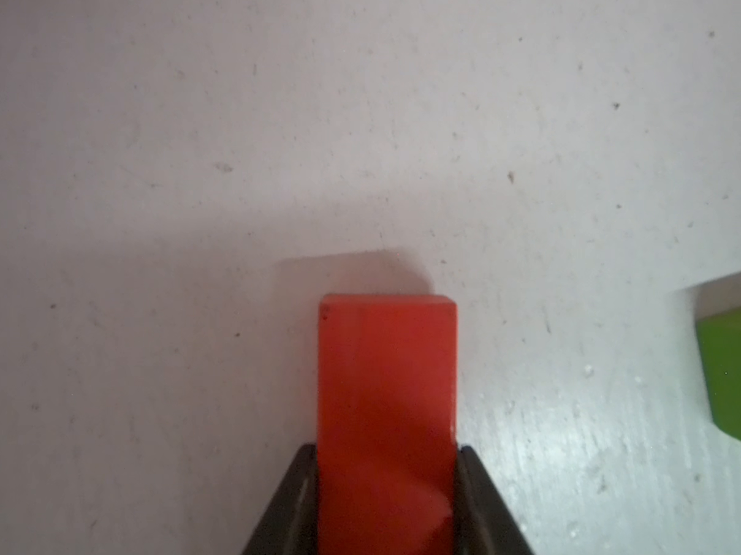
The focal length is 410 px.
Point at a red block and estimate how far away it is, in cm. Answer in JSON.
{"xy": [385, 337], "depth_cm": 8.6}
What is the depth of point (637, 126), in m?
0.11
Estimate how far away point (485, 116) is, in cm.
10.2
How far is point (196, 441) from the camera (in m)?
0.09
